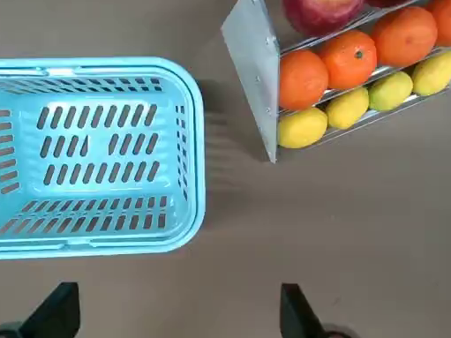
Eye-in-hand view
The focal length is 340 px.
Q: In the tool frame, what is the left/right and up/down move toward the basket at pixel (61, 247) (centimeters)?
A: The gripper should go 16.7 centimeters to the left and 6.8 centimeters down.
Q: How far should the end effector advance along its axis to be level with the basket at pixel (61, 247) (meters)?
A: 0.254 meters along the approach axis.
